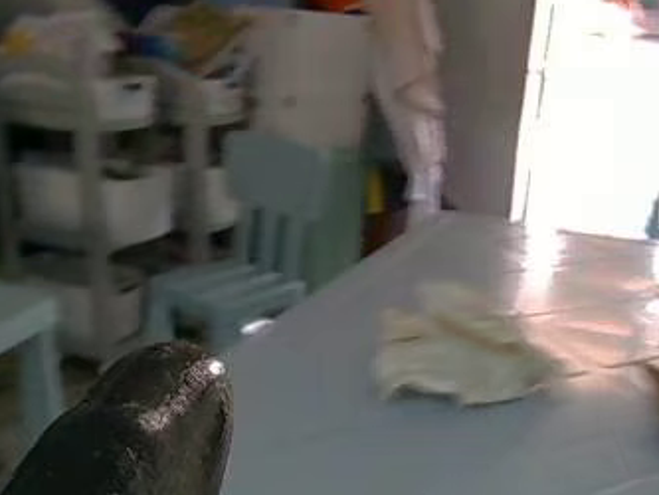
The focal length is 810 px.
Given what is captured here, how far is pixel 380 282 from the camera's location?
735mm

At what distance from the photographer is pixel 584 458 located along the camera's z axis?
16.63 inches

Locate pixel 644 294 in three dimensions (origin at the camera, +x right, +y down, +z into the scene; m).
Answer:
(0.304, 0.044, 0.750)

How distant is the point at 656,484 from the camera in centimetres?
39.7

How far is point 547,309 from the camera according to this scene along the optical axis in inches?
26.86

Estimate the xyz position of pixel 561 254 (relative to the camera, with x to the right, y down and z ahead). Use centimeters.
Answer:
(25.7, 0.7, 87.7)

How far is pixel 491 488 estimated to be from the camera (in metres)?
0.39

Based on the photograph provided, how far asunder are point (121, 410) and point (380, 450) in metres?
0.36

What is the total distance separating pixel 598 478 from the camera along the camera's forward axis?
404mm

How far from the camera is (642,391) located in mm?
513

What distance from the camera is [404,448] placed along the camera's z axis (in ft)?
1.41

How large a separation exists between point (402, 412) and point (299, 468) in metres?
0.09

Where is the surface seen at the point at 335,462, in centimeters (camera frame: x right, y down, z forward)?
(0.3, 11.2, 41.3)

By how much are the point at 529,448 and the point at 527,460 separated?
0.02 m

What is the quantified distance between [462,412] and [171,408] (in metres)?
0.41

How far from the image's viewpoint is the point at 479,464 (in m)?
0.41
